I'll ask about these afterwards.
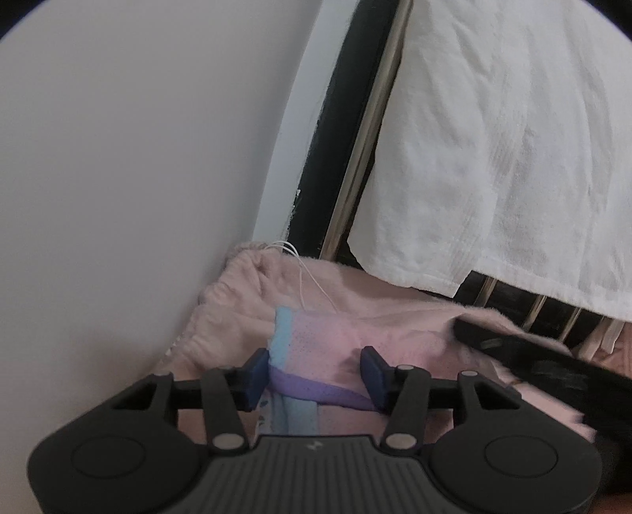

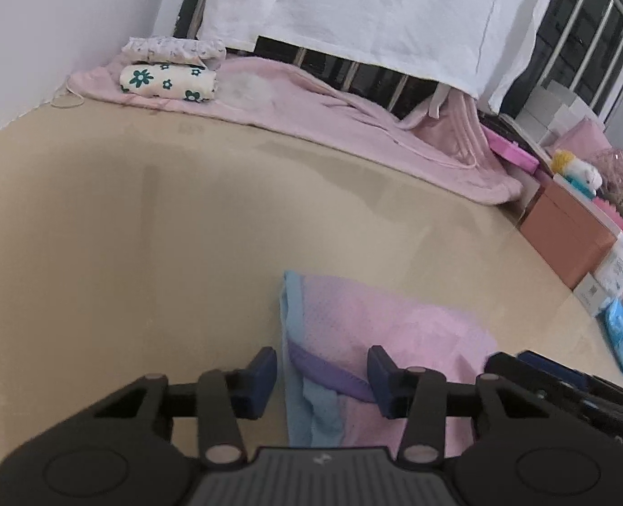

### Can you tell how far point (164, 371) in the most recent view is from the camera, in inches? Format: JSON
{"value_in": 5.8}

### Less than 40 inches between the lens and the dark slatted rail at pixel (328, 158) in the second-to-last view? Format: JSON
{"value": true}

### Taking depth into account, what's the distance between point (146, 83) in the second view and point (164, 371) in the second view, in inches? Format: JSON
{"value_in": 16.9}

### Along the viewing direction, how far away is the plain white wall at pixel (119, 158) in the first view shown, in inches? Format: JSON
{"value_in": 4.5}

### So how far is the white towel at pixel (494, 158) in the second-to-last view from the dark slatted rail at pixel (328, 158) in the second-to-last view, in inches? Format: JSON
{"value_in": 9.5}

